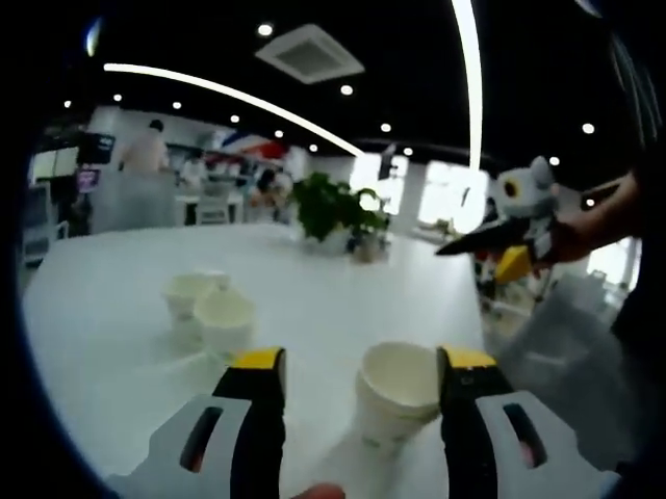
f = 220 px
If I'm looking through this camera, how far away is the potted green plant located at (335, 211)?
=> Close to 76.1 cm.
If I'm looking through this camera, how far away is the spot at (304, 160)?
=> Close to 640.0 cm.
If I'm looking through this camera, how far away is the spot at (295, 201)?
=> Close to 81.1 cm.
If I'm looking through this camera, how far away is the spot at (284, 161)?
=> Close to 584.1 cm.
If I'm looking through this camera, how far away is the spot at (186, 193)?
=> Close to 364.9 cm.
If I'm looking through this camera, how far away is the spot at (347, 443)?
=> Close to 15.3 cm.
